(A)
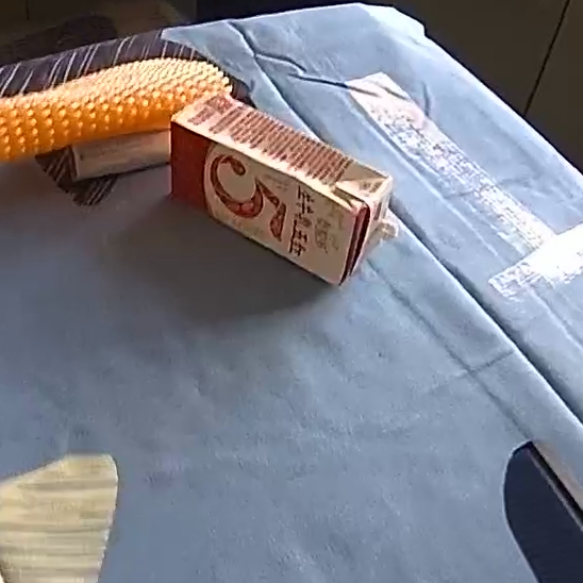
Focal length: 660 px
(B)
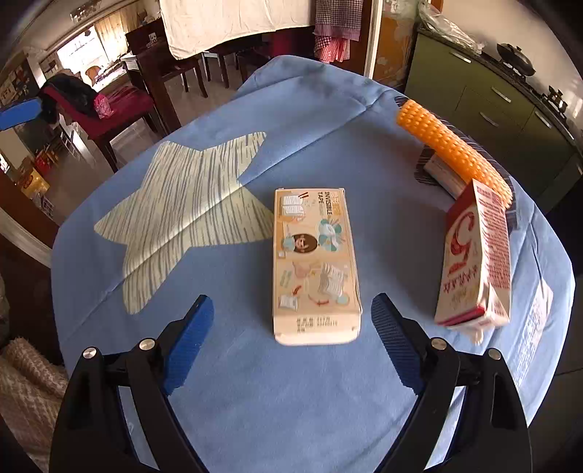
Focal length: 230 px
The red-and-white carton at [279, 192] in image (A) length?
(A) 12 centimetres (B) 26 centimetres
A
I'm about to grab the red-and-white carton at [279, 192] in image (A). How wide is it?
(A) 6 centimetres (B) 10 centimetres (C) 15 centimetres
A
